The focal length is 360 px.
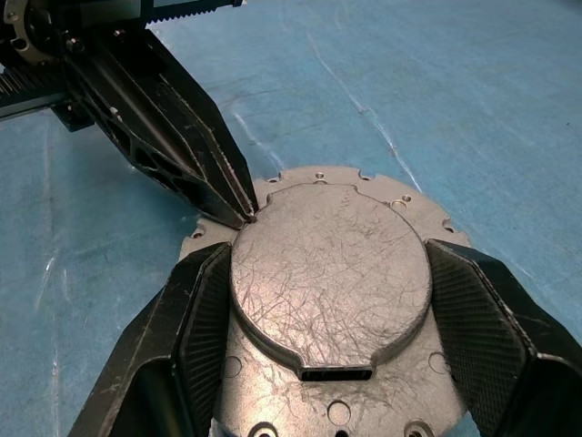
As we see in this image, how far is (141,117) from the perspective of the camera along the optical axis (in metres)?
0.103

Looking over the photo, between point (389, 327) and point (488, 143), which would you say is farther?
point (488, 143)

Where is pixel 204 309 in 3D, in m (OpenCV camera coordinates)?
(-0.017, 0.018, 0.074)

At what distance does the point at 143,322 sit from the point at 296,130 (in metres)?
0.144

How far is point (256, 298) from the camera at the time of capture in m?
0.088

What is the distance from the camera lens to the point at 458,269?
8.2 centimetres

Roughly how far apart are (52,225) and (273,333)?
0.121m

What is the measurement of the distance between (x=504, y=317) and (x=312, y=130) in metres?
0.143

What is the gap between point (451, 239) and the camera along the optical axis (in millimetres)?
105

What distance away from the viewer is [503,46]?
240 mm

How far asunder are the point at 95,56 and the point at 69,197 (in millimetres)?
77

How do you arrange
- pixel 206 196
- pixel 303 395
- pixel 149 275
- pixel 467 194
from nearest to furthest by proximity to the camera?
pixel 303 395
pixel 206 196
pixel 149 275
pixel 467 194

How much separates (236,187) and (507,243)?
117 mm

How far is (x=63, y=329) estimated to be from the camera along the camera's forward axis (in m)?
0.124

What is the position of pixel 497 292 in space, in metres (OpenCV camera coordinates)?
(0.041, 0.014, 0.070)

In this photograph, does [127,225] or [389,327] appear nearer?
[389,327]

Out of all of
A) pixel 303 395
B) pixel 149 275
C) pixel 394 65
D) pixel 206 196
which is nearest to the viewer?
pixel 303 395

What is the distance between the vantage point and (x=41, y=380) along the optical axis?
0.375ft

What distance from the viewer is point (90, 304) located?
13.0 centimetres

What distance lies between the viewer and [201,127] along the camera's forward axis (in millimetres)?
107

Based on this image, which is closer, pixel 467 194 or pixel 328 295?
pixel 328 295

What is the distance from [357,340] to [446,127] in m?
0.151

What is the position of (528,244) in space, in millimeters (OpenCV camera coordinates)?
(101, 10, 150)
